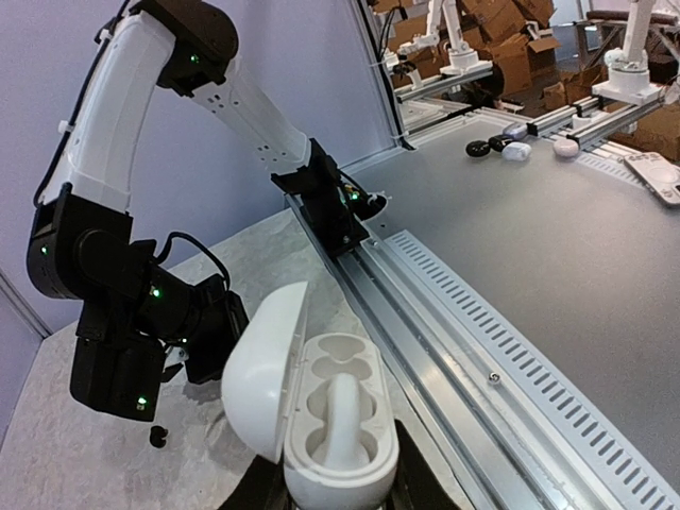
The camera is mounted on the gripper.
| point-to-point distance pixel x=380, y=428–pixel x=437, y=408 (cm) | 25 |
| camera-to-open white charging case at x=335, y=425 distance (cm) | 7 |
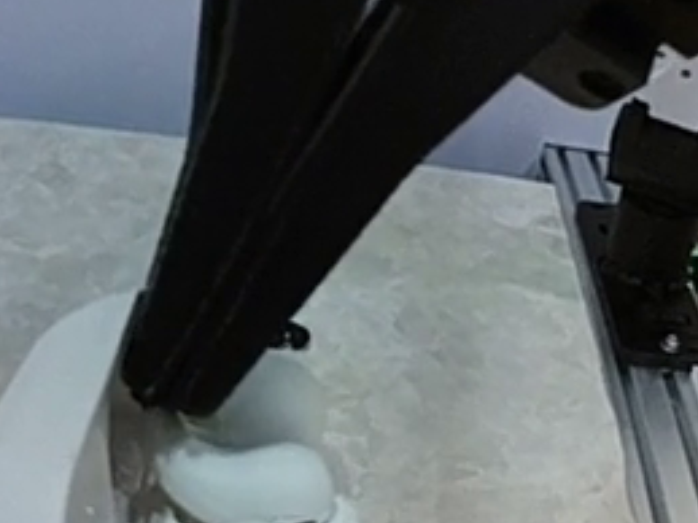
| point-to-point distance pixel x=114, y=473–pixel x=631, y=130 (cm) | 51 |
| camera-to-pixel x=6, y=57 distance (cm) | 80 |
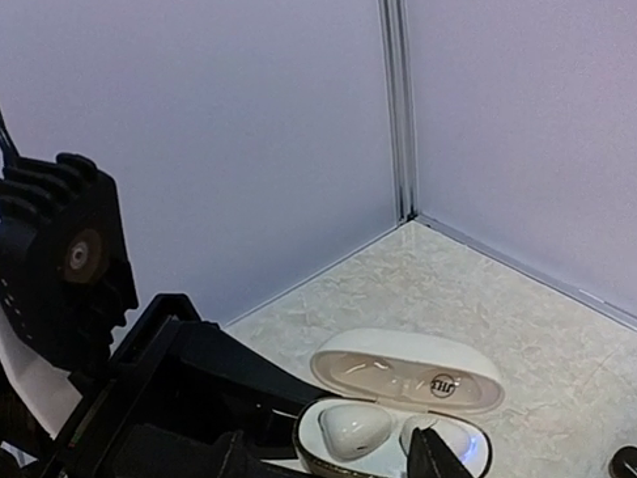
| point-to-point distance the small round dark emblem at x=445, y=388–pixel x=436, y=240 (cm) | 66 |
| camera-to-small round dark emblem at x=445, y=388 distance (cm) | 11 |
